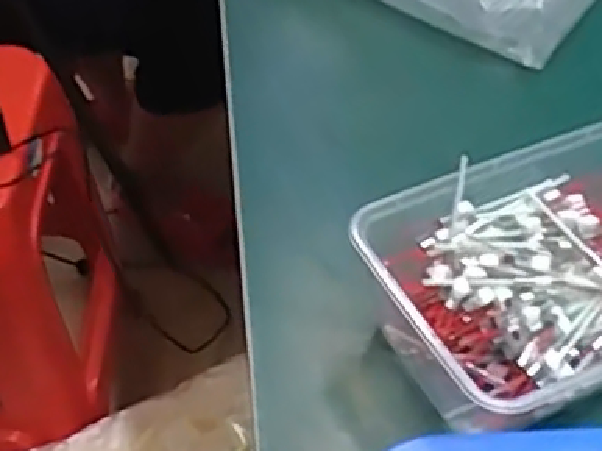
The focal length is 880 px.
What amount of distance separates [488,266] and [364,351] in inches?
2.91

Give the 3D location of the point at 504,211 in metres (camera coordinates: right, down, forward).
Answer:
(0.096, -0.006, 0.421)

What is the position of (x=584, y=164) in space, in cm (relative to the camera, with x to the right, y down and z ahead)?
(13.8, -2.9, 43.9)

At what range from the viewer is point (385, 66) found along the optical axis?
0.612 meters

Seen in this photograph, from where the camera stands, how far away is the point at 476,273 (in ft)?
1.293

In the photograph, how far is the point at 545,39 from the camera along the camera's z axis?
586mm

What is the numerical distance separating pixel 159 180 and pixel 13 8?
1.161 feet

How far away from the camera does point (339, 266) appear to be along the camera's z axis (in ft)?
1.530

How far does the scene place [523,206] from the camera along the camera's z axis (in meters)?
0.426

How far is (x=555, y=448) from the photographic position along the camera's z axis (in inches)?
13.69

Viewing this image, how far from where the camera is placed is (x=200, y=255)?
1.491 meters

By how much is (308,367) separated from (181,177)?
1048 mm

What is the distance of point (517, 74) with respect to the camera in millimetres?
589

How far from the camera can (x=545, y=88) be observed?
1.907ft

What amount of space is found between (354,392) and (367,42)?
11.61 inches

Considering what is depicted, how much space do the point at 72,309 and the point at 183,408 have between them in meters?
0.609

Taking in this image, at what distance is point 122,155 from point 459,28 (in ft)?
3.487

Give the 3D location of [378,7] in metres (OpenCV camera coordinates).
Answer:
(0.055, -0.156, 0.657)
